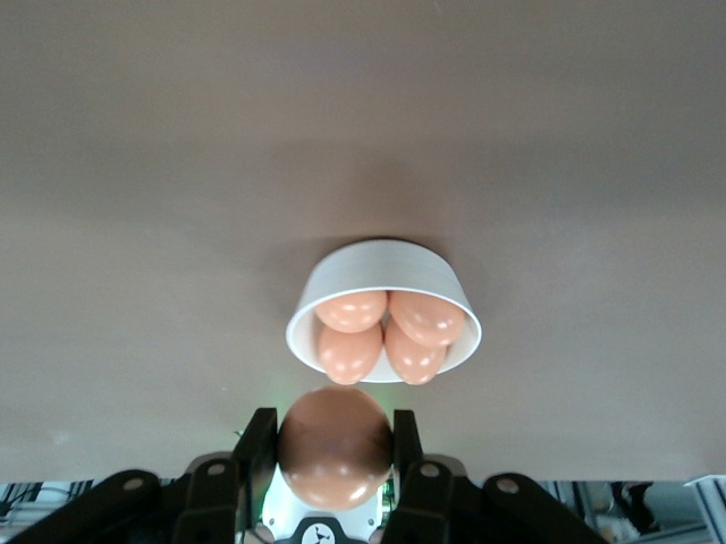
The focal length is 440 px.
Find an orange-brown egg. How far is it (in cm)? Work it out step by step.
Position in the image: (336, 445)
Endpoints: (335, 385), (335, 510)
Size in pixels = 510 - 385 = 125 px
Actual size: about 3.9 cm
Depth = focal length * actual size / size in pixels = 440 * 3.9 / 125 = 13.7 cm
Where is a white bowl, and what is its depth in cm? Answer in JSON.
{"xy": [379, 275], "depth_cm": 23.0}
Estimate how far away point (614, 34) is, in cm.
16.7
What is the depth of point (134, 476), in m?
0.109
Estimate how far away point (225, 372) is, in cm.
40.9
